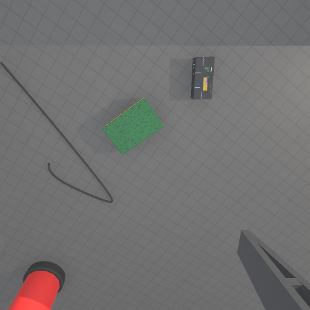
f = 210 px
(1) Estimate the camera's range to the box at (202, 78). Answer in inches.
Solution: 13.7 in
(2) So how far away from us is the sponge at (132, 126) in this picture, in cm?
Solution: 35.9 cm
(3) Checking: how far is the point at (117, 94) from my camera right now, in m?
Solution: 0.366 m
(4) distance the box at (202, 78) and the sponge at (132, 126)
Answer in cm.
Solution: 14.0 cm
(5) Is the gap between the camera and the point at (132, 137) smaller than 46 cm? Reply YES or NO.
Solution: YES
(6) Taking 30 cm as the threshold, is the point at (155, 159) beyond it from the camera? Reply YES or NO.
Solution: YES
